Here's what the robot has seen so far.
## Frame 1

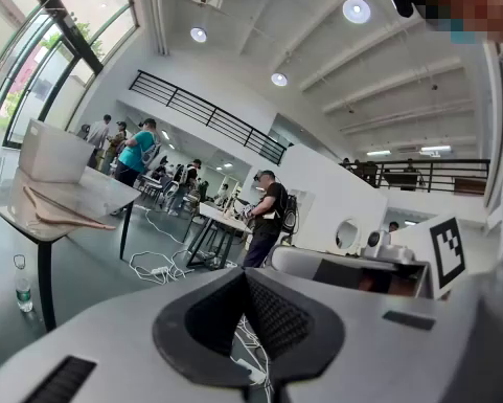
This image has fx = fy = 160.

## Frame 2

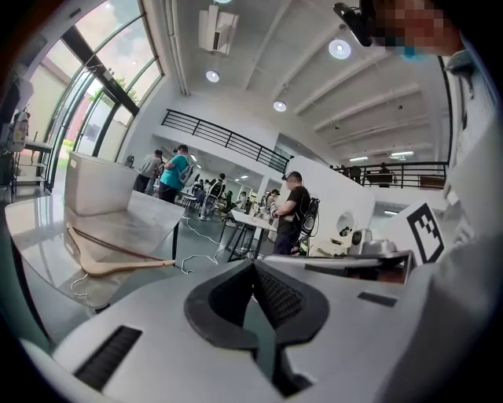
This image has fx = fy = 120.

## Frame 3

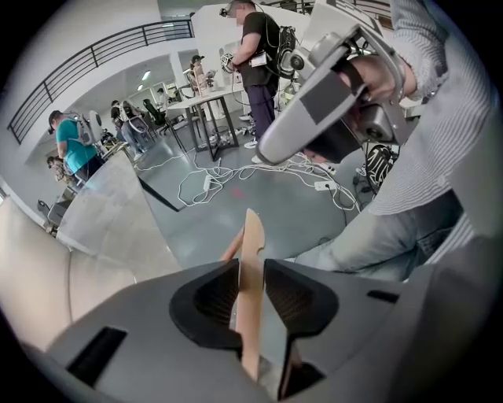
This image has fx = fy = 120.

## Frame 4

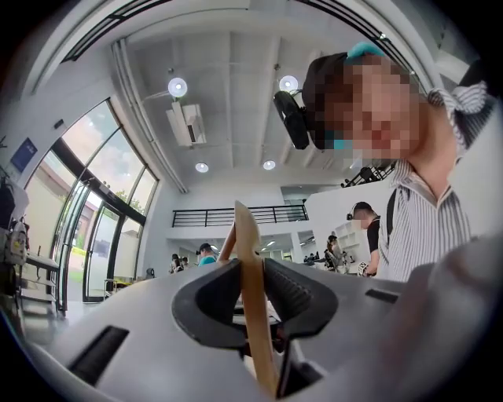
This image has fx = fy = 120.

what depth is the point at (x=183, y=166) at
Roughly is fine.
Roughly 18 feet
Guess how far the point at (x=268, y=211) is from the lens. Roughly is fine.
Roughly 17 feet
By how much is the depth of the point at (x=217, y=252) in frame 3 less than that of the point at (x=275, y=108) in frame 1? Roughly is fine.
16 feet
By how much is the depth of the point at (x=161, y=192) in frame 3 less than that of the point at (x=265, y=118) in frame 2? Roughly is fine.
13 feet
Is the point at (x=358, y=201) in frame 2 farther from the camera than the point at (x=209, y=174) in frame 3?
Yes
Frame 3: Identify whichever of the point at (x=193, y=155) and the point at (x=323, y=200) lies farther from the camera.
The point at (x=193, y=155)
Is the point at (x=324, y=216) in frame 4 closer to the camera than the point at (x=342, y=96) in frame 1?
Yes
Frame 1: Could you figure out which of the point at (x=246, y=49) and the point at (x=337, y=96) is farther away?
The point at (x=337, y=96)
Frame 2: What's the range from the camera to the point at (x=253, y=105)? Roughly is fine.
Roughly 16 feet
